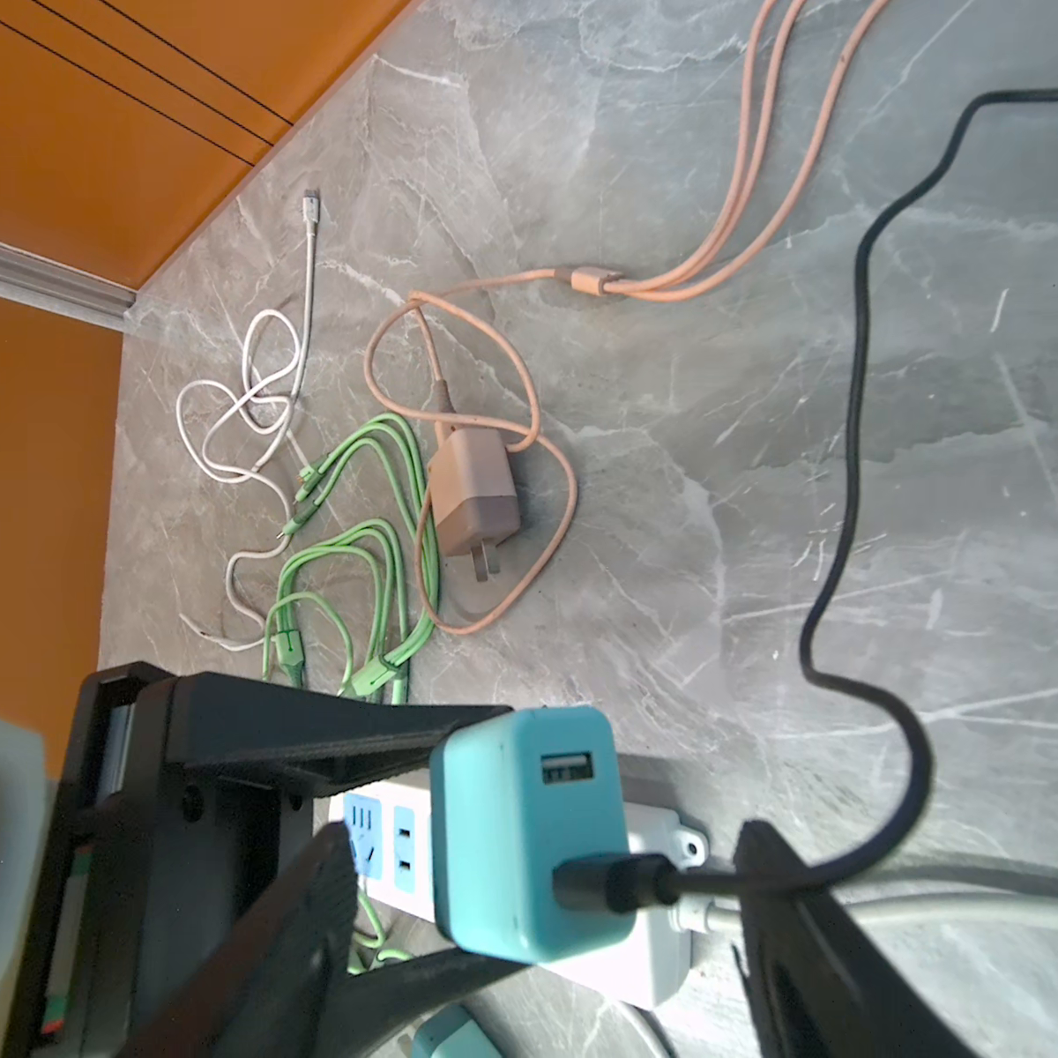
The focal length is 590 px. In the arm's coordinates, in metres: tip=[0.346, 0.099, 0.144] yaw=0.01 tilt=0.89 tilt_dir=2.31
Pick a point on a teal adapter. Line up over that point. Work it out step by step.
Teal adapter: pixel (525, 780)
Where the gripper would land: (636, 814)
Error right in the picture ≈ -0.014 m
Error up in the picture ≈ 0.007 m
Picture right, in the arm's axes = (cos(yaw), sin(yaw)) = (cos(0.01), sin(0.01)) = (1.000, 0.010)
Picture up, in the arm's axes = (-sin(yaw), cos(yaw)) = (-0.010, 1.000)
Move = error right × picture right + error up × picture up = -0.014 × (1.000, 0.010) + 0.007 × (-0.010, 1.000) = (-0.014, 0.007) m
Target = tip + move = (0.346, 0.099) + (-0.014, 0.007) = (0.332, 0.106) m
Distance to move = √((-0.014)² + 0.007²) = 0.016 m
Lined up already (within 0.02 m)? 0.016 < 0.02, so yes
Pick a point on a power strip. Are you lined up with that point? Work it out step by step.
Power strip: pixel (637, 972)
Where the gripper would land: (636, 814)
Error right in the picture ≈ -0.048 m
Error up in the picture ≈ -0.071 m
Picture right, in the arm's axes = (cos(yaw), sin(yaw)) = (cos(0.01), sin(0.01)) = (1.000, 0.010)
Picture up, in the arm's axes = (-sin(yaw), cos(yaw)) = (-0.010, 1.000)
Move = error right × picture right + error up × picture up = -0.048 × (1.000, 0.010) + (-0.071) × (-0.010, 1.000) = (-0.047, -0.071) m
Target = tip + move = (0.346, 0.099) + (-0.047, -0.071) = (0.299, 0.028) m
Distance to move = √((-0.047)² + (-0.071)²) = 0.085 m
Lined up (within 0.02 m)? 0.085 ≥ 0.02, so no
